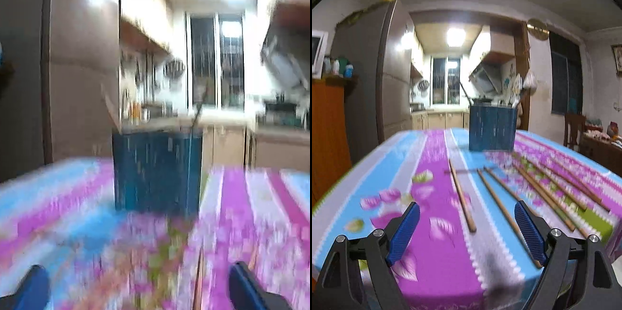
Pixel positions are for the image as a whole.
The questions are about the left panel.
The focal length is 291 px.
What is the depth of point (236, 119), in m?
3.14
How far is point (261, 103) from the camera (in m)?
2.44
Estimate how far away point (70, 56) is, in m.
1.07
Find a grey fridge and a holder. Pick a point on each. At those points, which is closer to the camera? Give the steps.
Grey fridge: at (24, 48), depth ≈ 100.7 cm
Holder: at (157, 173), depth ≈ 44.7 cm
Compare the depths: 44.7 < 100.7
Closer to the camera: holder
